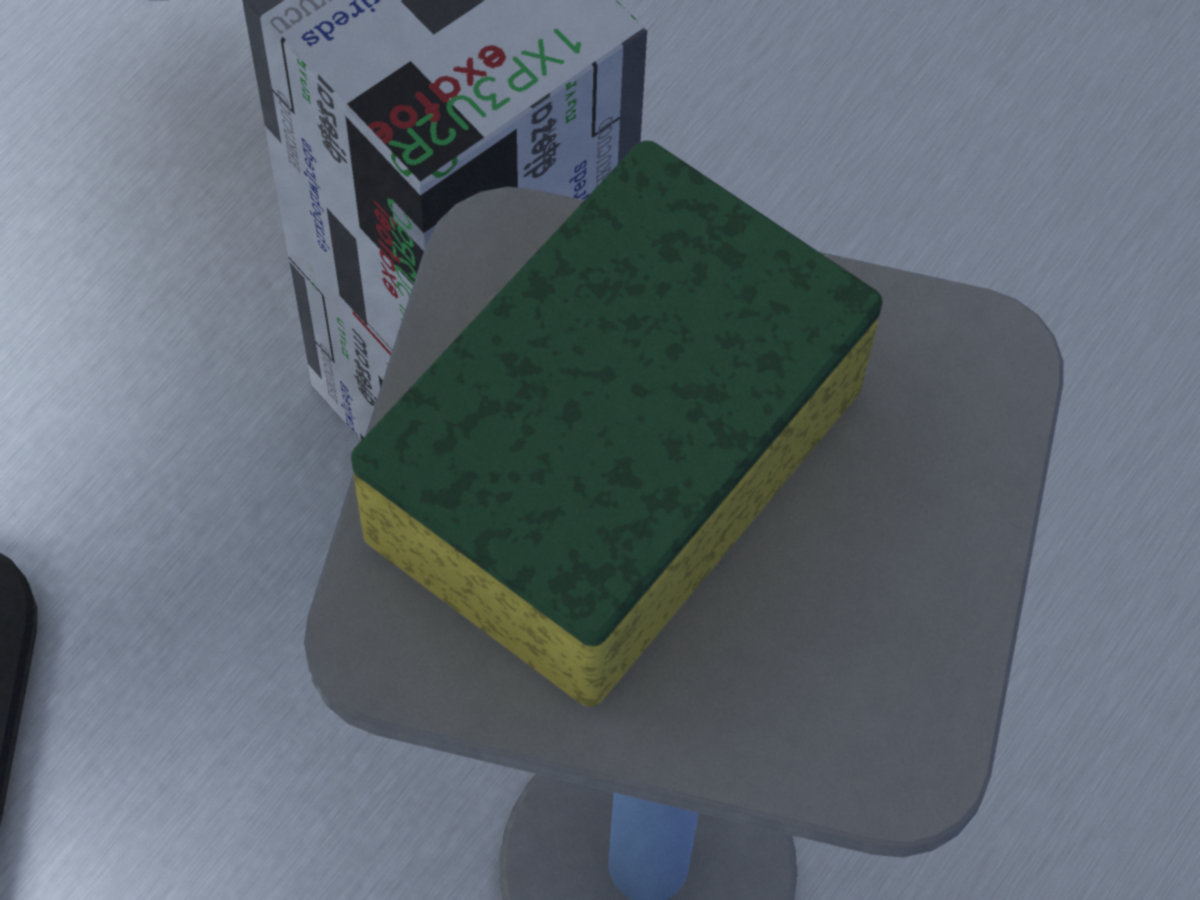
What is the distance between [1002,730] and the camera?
2.522 feet

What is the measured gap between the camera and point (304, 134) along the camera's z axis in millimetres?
655

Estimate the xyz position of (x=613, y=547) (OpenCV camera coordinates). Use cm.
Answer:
(0.2, 1.8, 46.2)

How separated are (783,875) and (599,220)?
30.4 cm

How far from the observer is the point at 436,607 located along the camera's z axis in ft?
1.633

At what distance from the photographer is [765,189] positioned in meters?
0.851

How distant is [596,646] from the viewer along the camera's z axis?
1.514ft

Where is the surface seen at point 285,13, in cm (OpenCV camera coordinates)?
(-7.8, -10.8, 62.5)

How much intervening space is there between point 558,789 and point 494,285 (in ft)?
0.846

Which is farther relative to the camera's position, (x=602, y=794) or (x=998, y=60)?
(x=998, y=60)

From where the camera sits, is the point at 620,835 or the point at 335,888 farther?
the point at 335,888

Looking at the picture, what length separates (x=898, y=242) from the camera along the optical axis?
0.843m

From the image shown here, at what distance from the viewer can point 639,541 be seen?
0.463 meters

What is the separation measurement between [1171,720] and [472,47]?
31.3 centimetres

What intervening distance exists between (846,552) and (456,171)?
0.162 metres

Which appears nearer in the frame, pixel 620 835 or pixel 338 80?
pixel 338 80

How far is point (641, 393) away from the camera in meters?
0.476

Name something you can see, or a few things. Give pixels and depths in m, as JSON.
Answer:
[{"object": "sponge", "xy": [615, 419], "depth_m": 0.474}]
